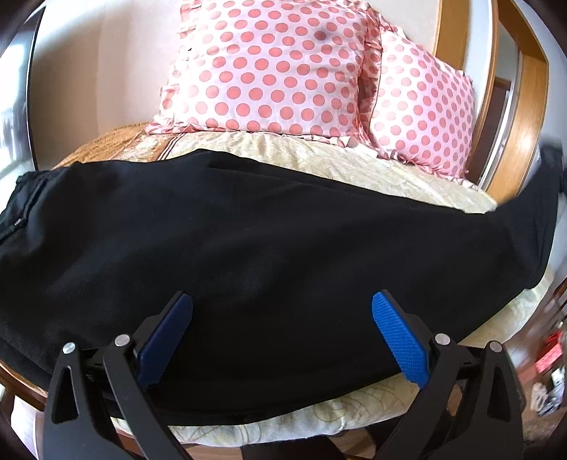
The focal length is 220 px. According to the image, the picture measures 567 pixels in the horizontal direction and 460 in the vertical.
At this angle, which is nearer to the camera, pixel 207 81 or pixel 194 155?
pixel 194 155

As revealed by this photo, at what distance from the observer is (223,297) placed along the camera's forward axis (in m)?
0.11

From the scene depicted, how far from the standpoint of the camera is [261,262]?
0.13 m

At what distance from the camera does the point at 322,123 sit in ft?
1.44

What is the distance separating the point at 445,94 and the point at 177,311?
72.0cm

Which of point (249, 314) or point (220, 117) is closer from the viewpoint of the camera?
point (249, 314)

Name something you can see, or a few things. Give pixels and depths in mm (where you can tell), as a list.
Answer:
- cream bedspread (392,176): 373 mm
- black pants (248,241): 140 mm
- headboard (460,43)

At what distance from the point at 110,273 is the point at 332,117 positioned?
1.584 ft

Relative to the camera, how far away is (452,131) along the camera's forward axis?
447 millimetres

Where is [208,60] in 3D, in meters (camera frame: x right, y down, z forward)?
(-0.157, -0.357, 0.345)

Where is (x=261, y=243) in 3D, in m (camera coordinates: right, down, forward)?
(-0.014, 0.009, 0.140)

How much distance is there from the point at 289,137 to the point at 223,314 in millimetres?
415

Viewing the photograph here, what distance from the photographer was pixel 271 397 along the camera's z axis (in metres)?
0.08

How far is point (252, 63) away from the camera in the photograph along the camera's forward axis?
1.184 ft

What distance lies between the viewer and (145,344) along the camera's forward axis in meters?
0.06

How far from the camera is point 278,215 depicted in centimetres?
16.6

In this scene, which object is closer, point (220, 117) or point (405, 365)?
point (405, 365)

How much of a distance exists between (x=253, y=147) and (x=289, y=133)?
13.4 cm
